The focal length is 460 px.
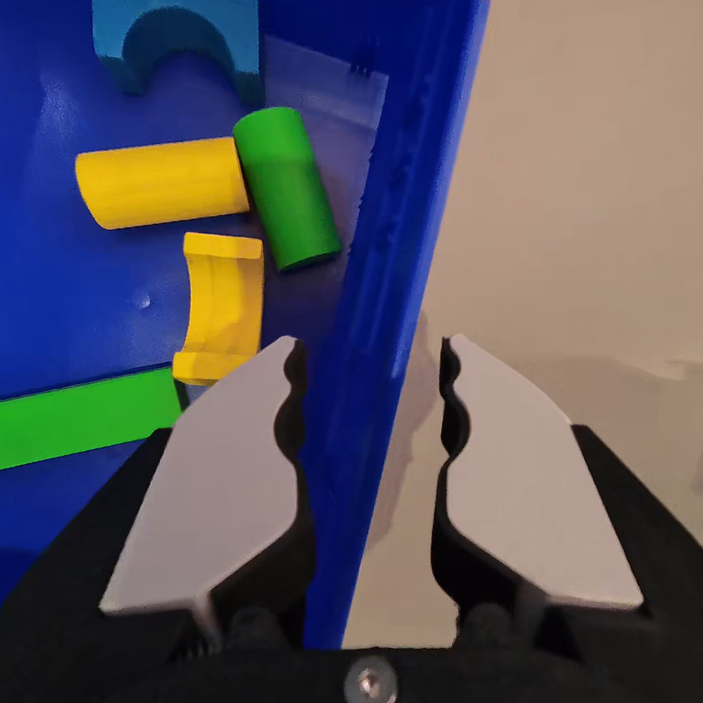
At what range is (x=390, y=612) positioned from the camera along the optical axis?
25.0 centimetres

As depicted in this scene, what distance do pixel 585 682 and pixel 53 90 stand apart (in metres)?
0.268

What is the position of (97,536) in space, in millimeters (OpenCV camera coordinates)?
(-39, 29, 73)

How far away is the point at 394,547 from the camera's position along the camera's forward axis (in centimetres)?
24.7

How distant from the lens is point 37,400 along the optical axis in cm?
20.4

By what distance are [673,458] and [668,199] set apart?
0.165 metres

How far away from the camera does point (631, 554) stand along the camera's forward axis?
65 millimetres

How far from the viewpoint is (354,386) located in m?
0.167

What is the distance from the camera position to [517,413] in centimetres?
9.5

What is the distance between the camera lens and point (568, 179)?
240mm

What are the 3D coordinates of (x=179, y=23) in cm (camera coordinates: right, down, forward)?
(-6.8, -13.1, 19.3)

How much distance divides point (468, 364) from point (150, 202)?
15.1 cm

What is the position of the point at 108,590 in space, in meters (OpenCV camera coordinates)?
(-0.034, 0.034, 0.065)

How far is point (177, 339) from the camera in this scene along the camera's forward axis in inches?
8.79

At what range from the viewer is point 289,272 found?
22.6cm

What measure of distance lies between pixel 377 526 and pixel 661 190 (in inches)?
9.61
